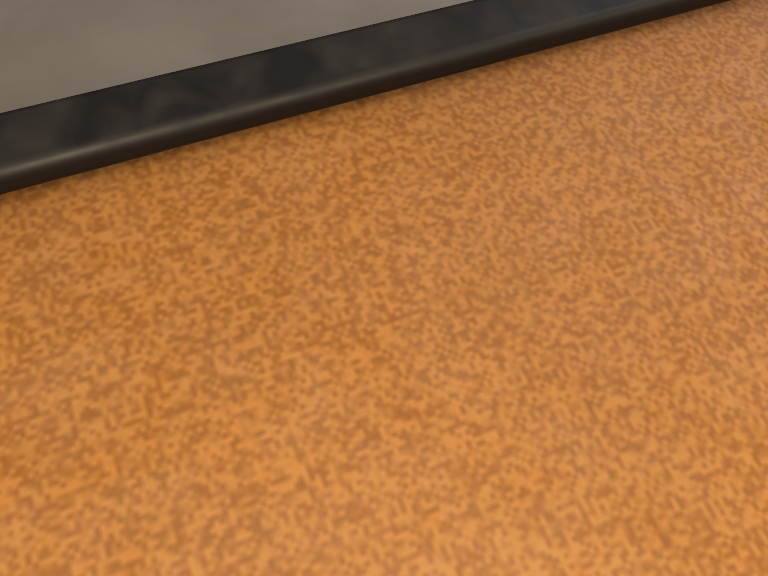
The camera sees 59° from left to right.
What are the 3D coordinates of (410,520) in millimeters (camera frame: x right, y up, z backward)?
(16, -139, -405)

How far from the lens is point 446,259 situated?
487 mm

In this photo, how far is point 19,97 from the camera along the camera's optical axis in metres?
1.784

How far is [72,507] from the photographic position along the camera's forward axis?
39.3cm

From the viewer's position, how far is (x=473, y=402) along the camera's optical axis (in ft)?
1.446

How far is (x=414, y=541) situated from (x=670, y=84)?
1.441ft

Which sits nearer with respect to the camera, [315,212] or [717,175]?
[315,212]

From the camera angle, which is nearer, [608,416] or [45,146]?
[608,416]

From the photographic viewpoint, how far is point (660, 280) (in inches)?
19.45

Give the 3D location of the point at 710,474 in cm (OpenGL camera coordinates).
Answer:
(20.9, -11.9, -43.2)

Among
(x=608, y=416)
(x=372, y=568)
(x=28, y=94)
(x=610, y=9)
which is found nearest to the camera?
(x=372, y=568)

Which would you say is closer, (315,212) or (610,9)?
(315,212)

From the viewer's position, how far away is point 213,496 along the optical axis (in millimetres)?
402

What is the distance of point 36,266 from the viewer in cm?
45.9

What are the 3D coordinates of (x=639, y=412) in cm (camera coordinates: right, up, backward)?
(16.9, -8.2, -44.7)

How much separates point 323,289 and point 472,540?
0.189 m

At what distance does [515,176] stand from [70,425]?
35.9 centimetres

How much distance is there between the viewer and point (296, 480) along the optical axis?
41.0cm

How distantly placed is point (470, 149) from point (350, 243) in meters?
0.130

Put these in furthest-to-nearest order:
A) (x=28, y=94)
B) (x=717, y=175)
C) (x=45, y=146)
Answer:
(x=28, y=94) → (x=717, y=175) → (x=45, y=146)

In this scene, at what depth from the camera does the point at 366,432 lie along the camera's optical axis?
42.6cm

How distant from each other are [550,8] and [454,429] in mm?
374

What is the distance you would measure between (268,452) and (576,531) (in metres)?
0.194
